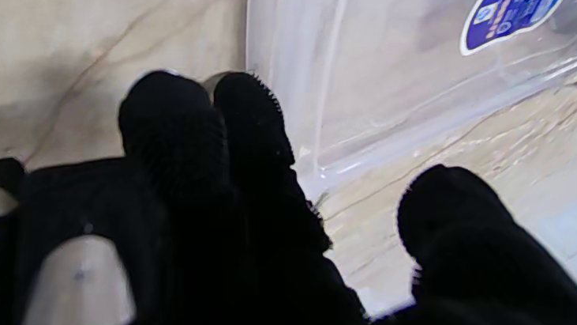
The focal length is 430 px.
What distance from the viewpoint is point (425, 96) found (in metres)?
0.21

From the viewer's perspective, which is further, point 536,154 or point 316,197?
point 536,154

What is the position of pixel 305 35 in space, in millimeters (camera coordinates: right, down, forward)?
(5, -40, 137)

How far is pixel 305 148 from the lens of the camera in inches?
7.34

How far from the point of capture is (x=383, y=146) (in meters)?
0.23

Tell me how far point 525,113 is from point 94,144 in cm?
27.9

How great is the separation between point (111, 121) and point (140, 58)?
2.2 centimetres

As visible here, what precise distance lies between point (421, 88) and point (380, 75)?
34 millimetres

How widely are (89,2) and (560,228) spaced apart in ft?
2.52

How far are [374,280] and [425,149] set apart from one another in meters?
0.20

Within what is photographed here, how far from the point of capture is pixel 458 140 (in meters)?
0.28

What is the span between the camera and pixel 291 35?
0.437 ft

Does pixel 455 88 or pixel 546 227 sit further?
pixel 546 227

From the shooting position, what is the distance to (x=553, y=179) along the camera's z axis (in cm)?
52.3

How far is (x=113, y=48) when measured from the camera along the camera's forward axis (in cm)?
10.1

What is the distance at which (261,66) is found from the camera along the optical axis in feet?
0.45

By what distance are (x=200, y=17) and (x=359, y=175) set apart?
149mm

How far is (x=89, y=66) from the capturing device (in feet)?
0.33

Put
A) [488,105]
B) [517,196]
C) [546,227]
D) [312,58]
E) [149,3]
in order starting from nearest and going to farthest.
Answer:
[149,3]
[312,58]
[488,105]
[517,196]
[546,227]

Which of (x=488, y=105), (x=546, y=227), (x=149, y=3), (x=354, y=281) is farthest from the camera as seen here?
(x=546, y=227)

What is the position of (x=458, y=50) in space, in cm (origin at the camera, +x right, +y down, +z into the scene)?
(7.2, -4.9, 19.7)

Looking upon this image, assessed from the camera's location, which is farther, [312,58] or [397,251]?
[397,251]

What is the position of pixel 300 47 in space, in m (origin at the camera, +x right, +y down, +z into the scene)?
(0.003, -0.037, 0.139)
